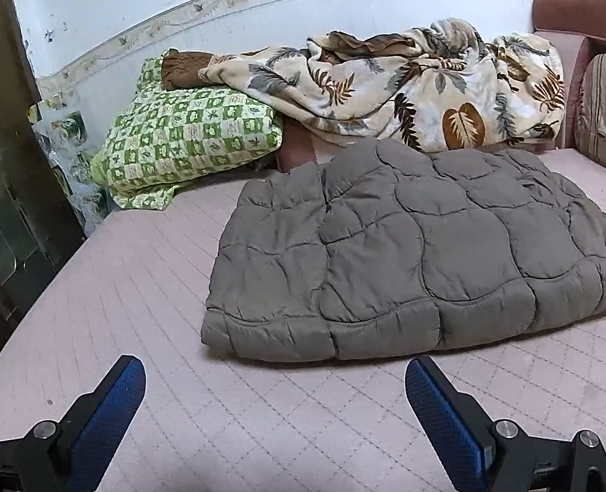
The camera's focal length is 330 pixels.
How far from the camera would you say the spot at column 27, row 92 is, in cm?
about 82.5 cm
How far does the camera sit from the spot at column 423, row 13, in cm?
about 84.1 cm
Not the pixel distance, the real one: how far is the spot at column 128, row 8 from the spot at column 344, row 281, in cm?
about 121.4 cm
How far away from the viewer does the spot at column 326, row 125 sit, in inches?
about 29.1 in
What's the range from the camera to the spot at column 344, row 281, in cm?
about 30.3 cm
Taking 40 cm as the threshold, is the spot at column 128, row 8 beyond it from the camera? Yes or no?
yes
